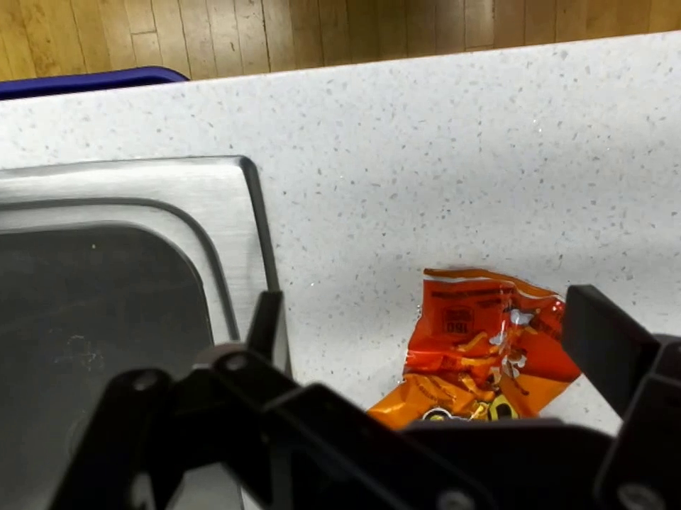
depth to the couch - Not in view
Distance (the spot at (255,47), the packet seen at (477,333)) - 981 mm
